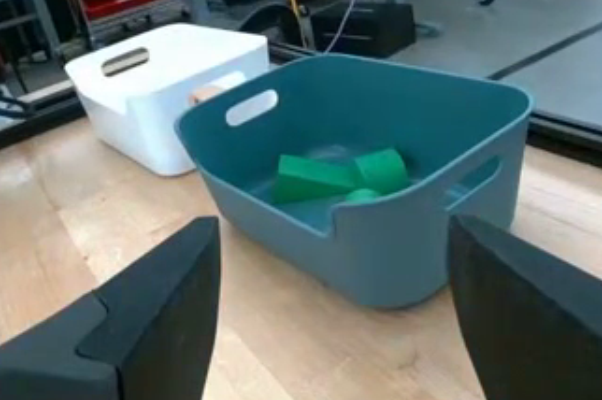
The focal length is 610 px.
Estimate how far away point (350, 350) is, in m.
0.296
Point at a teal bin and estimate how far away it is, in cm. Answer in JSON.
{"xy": [331, 107], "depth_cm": 46.1}
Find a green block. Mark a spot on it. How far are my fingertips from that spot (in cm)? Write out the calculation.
Where the fingertips would meet: at (333, 238), depth: about 10.9 cm
Green block: at (311, 178), depth: about 41.8 cm
Forward = object depth - fingertip depth = 41.8 - 10.9 = 30.9 cm
Right of the fingertips: about 1.5 cm
Down from the fingertips: about 1.1 cm
Total distance = sqrt(forward^2 + right^2 + down^2) = sqrt(30.9^2 + 1.5^2 + 1.1^2) = 31.0 cm
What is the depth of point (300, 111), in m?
0.459
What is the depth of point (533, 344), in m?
0.076
